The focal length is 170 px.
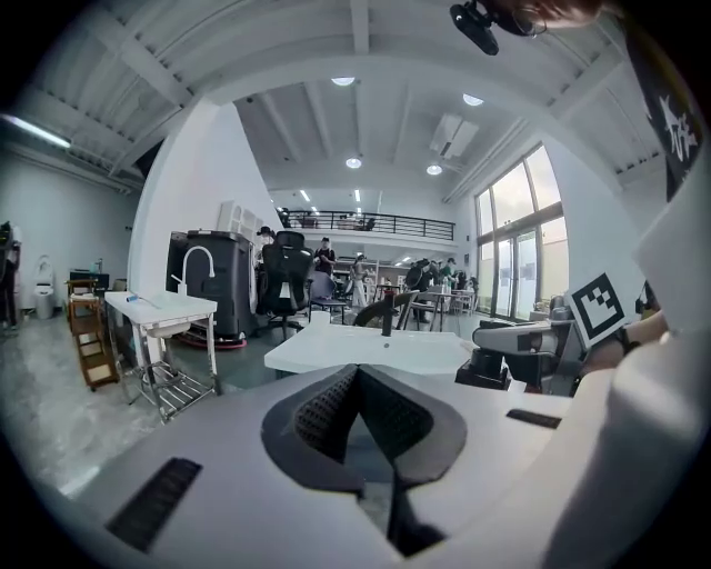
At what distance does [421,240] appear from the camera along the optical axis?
241.75 inches

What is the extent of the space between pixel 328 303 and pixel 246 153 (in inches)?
130.22

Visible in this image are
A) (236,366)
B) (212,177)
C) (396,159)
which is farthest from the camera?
(396,159)

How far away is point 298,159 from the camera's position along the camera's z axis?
5.803 metres

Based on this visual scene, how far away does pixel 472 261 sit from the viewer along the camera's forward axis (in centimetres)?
507.5

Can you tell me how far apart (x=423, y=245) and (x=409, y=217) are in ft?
4.191

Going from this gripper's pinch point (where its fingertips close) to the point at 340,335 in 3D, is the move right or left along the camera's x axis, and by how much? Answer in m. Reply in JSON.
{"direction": "left", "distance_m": 0.065}

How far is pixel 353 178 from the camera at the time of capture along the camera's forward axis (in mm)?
6187

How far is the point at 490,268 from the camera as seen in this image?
4464 millimetres

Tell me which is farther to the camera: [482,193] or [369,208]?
[369,208]

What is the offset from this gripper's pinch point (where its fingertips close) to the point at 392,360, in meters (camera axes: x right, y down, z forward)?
(0.095, 0.157, 0.327)

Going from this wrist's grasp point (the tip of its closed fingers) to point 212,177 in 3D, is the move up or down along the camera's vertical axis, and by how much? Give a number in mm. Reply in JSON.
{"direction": "up", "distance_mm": 1681}

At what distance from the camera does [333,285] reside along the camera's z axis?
2.419 m

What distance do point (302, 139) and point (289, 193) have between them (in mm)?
2591

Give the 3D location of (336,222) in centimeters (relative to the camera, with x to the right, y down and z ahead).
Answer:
(-78.8, -254.7, 666.3)

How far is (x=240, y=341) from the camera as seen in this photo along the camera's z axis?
1256 mm

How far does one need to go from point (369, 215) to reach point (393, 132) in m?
3.175

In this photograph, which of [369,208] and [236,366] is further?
[369,208]

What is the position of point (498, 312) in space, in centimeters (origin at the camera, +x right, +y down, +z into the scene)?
(415.6, 82.1, 400.3)

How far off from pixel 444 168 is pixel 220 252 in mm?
7445

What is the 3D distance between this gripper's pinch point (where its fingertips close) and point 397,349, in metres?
0.478

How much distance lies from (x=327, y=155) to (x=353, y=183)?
1641 millimetres

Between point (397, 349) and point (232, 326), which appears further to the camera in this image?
point (232, 326)

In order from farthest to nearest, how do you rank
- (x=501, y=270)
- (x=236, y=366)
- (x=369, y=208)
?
(x=369, y=208) > (x=501, y=270) > (x=236, y=366)

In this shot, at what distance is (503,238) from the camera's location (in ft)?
12.543

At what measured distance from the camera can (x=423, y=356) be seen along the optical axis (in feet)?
1.561

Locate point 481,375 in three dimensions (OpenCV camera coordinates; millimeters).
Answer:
(168, 120, 177)
